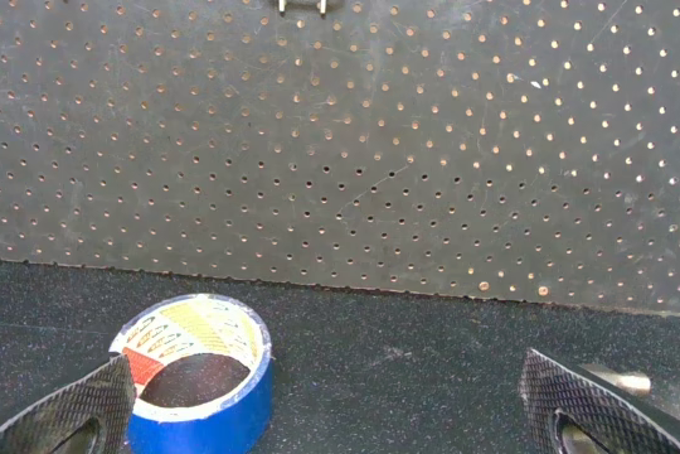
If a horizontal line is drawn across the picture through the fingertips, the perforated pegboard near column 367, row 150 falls above it.
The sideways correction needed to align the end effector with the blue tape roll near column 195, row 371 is 9.1 cm left.
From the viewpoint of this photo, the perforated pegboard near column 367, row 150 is 31.4 cm away.
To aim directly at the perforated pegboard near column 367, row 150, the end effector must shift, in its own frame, down.
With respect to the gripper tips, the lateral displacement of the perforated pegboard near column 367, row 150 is 2.6 cm right.
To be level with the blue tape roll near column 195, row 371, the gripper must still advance 12.4 cm.
